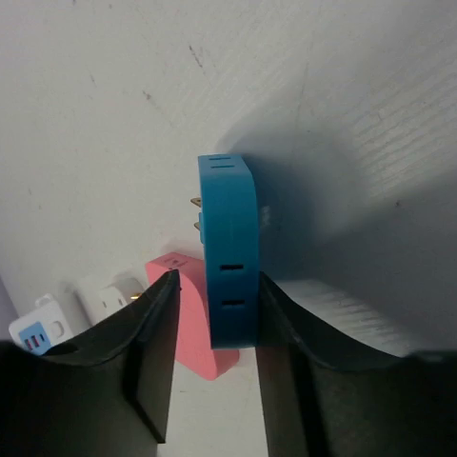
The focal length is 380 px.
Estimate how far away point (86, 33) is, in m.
0.209
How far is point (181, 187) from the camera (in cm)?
18.9
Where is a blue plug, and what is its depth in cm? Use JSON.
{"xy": [231, 248], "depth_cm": 11.8}
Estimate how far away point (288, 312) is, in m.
0.098
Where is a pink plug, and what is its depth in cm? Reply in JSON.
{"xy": [193, 325], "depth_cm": 19.4}
